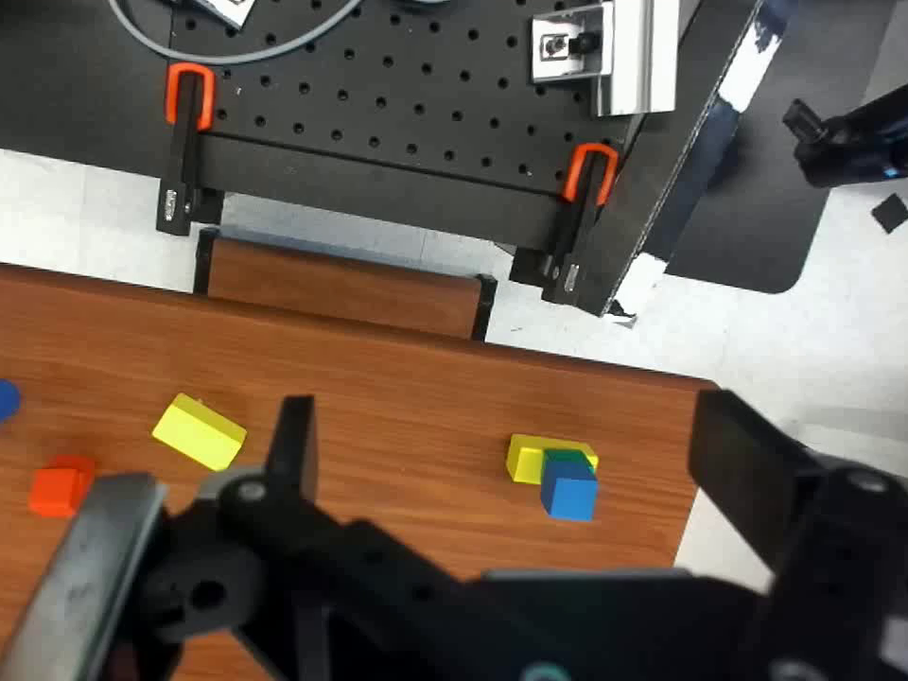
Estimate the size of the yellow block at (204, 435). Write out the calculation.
Real span ~ 5.8 cm
Edge pixels: (165, 413), (236, 453)
Span in the image = sqrt((236 - 165)**2 + (453 - 413)**2) = 81 px
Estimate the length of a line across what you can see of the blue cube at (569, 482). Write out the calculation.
Real span ~ 4.0 cm
Edge pixels: (563, 518), (573, 460)
Span in the image = sqrt((573 - 563)**2 + (518 - 460)**2) = 59 px
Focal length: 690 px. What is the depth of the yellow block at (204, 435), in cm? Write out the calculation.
Distance = focal length * real span / span in the image = 690 * 5.8 / 81 = 49.4 cm
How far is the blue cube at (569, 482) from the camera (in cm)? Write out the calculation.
Distance = focal length * real span / span in the image = 690 * 4.0 / 59 = 46.8 cm
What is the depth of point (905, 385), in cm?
135.5
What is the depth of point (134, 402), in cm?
53.6
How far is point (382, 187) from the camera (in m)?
0.489
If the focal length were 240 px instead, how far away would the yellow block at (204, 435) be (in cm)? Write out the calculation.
Distance = focal length * real span / span in the image = 240 * 5.8 / 81 = 17.2 cm
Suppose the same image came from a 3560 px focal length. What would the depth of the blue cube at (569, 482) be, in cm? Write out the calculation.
Distance = focal length * real span / span in the image = 3560 * 4.0 / 59 = 241.4 cm
